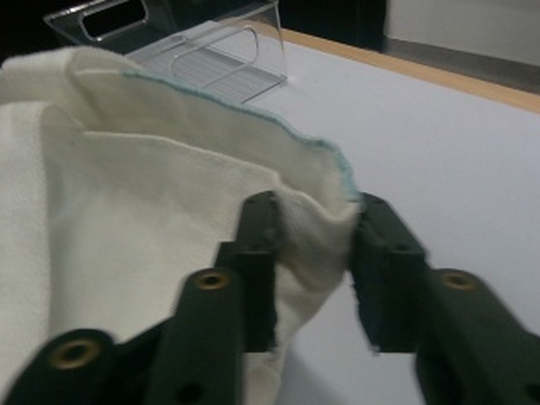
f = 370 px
Relative to the camera, the spot at pixel [39, 373] sits at a depth of 5.3 cm.
Between the spot at pixel [318, 41] and the spot at pixel [375, 107], the lens is nearest to the spot at pixel [375, 107].
The distance from the spot at pixel [375, 107] to the spot at pixel [26, 26] is 54.9 cm.
Comparing the spot at pixel [529, 260] with the spot at pixel [490, 302], the nearer to the camera is the spot at pixel [490, 302].
The vector from the spot at pixel [529, 260] to the spot at pixel [378, 375] has a length of 10.1 cm.
The segment joining the spot at pixel [39, 373] and the spot at pixel [318, 41] has a length of 49.0 cm.
